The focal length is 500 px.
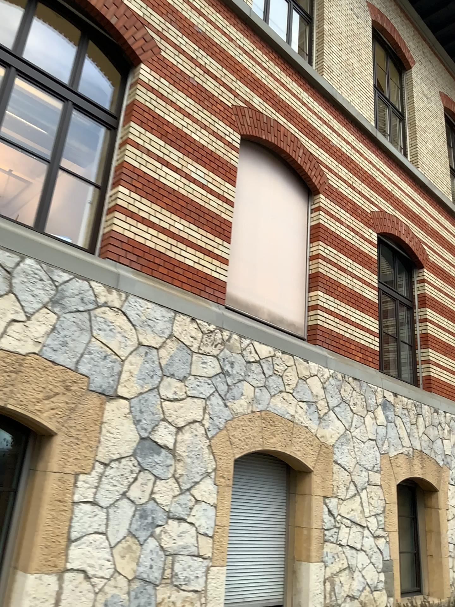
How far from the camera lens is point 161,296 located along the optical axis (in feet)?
16.1

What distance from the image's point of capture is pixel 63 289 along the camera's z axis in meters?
4.17

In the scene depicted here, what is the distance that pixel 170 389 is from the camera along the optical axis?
4.73m

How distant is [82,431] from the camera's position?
403 cm

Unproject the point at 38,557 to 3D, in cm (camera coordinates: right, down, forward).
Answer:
(-135, 186, 360)

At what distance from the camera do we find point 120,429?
4.27 metres

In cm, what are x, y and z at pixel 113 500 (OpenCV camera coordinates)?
(-92, 165, 410)

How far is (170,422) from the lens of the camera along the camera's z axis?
465cm

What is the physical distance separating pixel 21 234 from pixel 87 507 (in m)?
2.23

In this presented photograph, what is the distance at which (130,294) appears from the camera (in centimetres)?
464

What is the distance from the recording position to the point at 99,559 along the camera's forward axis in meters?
3.89

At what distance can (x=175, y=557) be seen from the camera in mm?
4383

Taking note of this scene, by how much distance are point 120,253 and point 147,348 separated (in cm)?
100

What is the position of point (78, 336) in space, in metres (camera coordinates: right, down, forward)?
(-1.23, 0.33, 4.18)
